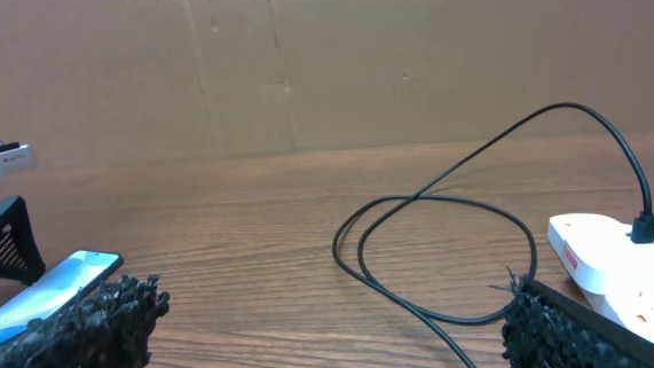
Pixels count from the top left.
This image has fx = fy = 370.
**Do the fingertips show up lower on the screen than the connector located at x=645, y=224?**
Yes.

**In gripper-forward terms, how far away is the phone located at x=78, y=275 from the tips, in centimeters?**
23.5 cm.

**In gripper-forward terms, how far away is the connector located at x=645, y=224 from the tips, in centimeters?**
16.8 cm.

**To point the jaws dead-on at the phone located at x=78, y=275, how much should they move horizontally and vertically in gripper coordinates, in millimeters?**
Left: 279 mm, down: 205 mm.

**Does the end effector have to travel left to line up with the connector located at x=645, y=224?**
No.

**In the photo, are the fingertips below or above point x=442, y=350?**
Above.

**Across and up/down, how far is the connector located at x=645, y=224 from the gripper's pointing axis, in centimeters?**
Right: 23.8 cm, down: 9.1 cm.

